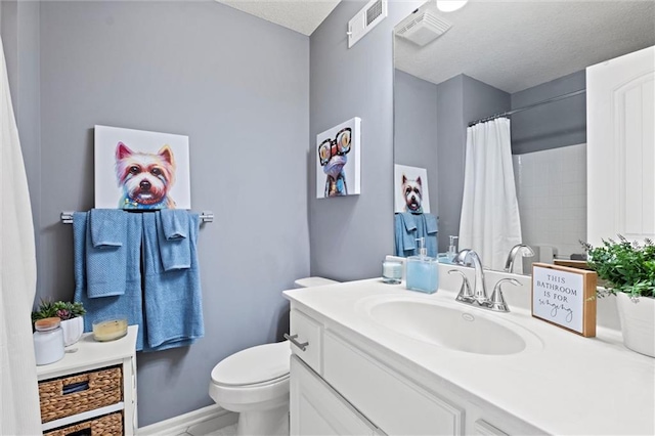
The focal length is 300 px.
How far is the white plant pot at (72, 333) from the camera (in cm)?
121.4
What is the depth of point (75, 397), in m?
1.12
